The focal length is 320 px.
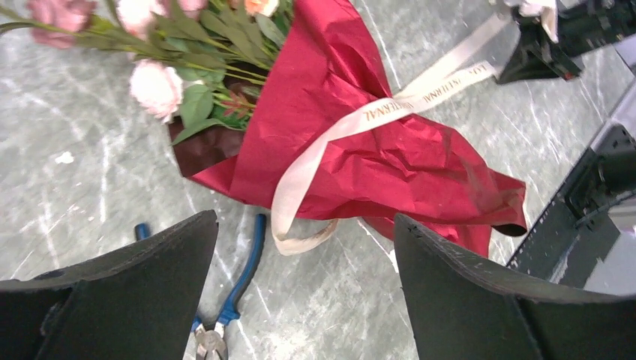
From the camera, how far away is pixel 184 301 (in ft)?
0.375

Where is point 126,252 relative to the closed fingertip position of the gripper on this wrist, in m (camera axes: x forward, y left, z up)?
(-0.055, 0.050, -0.003)

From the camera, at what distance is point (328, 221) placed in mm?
365

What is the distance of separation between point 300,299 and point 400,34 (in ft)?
1.209

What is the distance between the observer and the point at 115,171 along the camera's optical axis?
312 mm

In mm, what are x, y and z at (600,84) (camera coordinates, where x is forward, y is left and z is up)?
(559, -495, 171)

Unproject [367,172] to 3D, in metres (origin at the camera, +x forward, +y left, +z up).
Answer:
(0.324, -0.051, 0.009)

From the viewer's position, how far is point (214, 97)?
323 mm

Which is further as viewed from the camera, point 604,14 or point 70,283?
point 604,14

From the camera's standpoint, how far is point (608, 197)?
49.7 cm

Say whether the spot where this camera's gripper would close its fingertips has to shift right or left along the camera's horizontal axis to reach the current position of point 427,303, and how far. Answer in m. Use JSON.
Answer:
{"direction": "right", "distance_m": 0.041}

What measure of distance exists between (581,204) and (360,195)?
1.290 ft

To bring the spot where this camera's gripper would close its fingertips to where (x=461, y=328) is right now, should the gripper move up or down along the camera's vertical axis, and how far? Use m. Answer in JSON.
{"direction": "down", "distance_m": 0.019}

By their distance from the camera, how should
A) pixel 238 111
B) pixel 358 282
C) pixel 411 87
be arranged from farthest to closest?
pixel 411 87
pixel 358 282
pixel 238 111

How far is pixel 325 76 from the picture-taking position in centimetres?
31.9

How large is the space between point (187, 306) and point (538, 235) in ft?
1.635

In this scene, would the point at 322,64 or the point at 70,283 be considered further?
the point at 322,64

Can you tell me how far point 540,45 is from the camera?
1.186ft

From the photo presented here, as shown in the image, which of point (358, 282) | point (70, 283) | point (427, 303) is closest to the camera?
point (70, 283)

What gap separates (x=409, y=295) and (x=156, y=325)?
0.286ft

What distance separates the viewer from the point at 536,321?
0.172 ft

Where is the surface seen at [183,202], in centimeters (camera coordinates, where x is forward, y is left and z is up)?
(32.6, 13.5, -2.0)

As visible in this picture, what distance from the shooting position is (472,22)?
0.490 meters

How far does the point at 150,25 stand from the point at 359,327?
0.367 meters

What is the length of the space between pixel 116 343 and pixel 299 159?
0.730 feet

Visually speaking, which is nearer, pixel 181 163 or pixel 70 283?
pixel 70 283

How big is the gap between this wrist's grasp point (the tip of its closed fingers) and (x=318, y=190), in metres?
0.153
